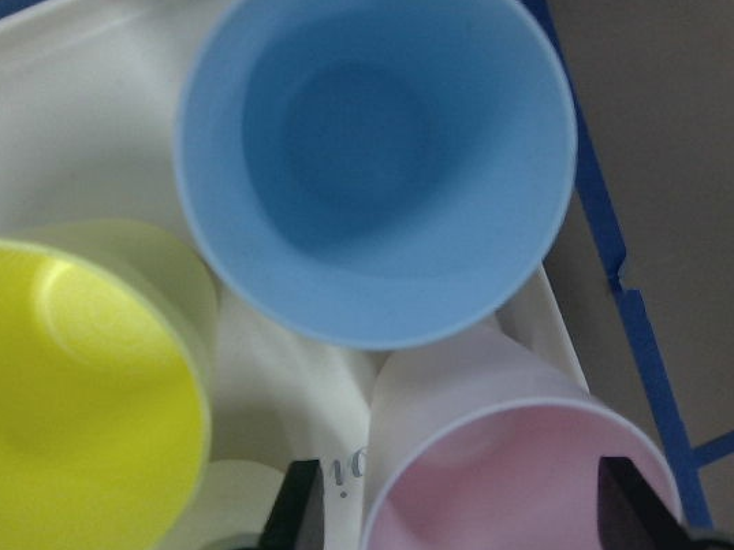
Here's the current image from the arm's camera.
**how should the end effector move to reach the blue cup located at [377, 133], relative to itself
Spell it out.**
Twenty-two millimetres to the left / ninety-two millimetres up / forty-three millimetres forward

**how far do the fingers have to go forward to get to the yellow cup located at [63, 423]
Spell it out.**
Seven millimetres

**To aim at the yellow cup located at [63, 423], must I shift up or down in what my camera sees?**
Up

**Which way to the yellow cup located at [63, 423] from the tool tip, left or right?**
Left

